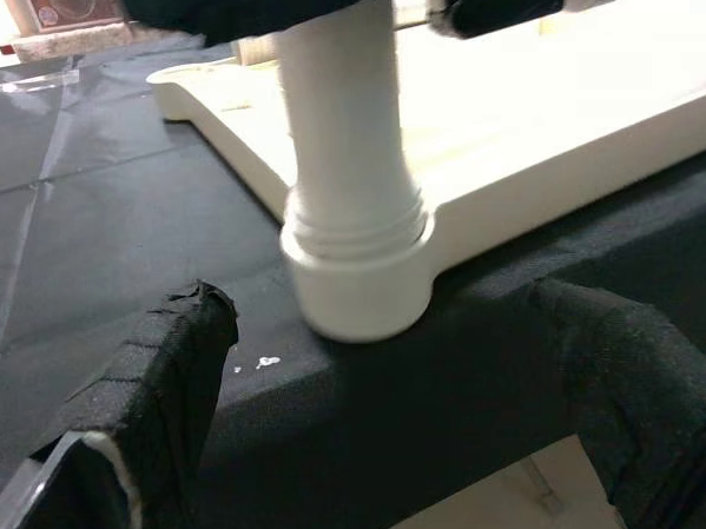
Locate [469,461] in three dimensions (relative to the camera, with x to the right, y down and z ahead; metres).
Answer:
(0.047, 0.080, 0.198)

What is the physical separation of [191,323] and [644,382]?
7.2 centimetres

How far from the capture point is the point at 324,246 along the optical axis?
15.5cm

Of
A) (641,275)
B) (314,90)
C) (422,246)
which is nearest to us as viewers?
(314,90)

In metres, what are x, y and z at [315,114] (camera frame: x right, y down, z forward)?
(-0.010, -0.041, 0.131)

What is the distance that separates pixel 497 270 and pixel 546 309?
9.8cm

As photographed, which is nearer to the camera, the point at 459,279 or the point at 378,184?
the point at 378,184

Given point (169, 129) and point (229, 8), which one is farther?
point (169, 129)

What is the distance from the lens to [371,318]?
0.167 meters

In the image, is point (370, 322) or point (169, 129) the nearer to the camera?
point (370, 322)

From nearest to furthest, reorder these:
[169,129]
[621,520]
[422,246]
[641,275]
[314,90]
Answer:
[621,520] → [314,90] → [422,246] → [641,275] → [169,129]

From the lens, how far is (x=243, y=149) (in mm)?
286

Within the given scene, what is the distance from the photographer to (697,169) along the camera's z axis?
0.786 feet

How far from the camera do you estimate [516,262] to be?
198 millimetres

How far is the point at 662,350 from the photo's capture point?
7.1cm

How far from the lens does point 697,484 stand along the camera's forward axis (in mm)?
63

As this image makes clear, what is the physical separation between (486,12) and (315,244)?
81mm

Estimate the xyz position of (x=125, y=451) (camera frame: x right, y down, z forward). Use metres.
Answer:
(-0.029, 0.024, 0.062)

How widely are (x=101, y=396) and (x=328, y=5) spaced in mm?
82

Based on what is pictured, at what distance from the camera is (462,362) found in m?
0.181

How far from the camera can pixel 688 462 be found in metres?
0.063

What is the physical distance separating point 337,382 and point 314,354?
14mm

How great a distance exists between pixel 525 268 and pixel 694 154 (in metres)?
0.131
